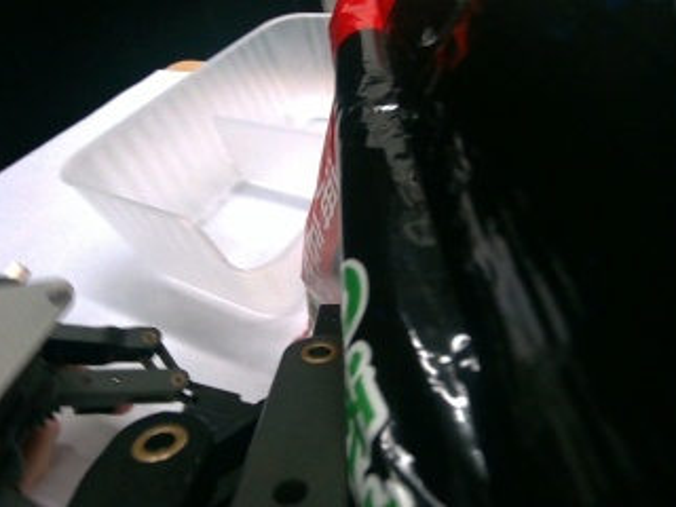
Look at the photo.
From the camera, how far is the container located at (205, 199)? A rough figure will do.
Roughly 373 mm.

I want to know how far pixel (24, 167) is from the camera. A rough figure will do.
Approximately 503 mm.

Checking: how far is pixel (117, 317) from my camera right now? A rough figure will do.
Estimated at 317 mm.

Range to pixel (161, 180)? A rough figure will do.
Maybe 339 mm.

How far away does pixel (273, 165) sit from the point where this was shot? A rough figure will do.
It's roughly 368 mm from the lens.

